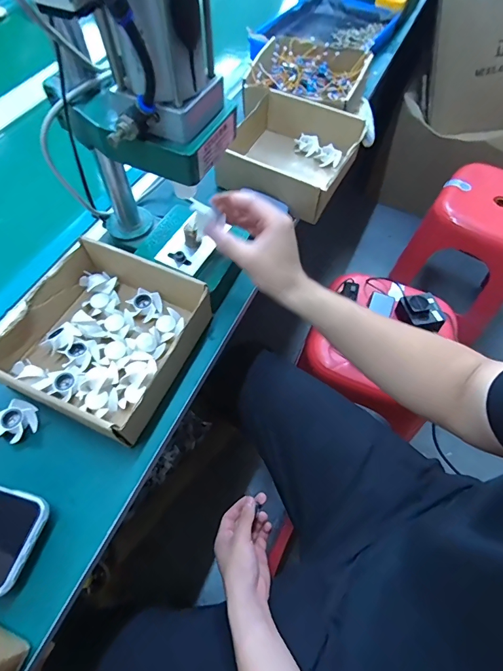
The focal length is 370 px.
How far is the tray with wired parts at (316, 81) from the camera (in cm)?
70.5
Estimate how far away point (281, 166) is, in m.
0.588
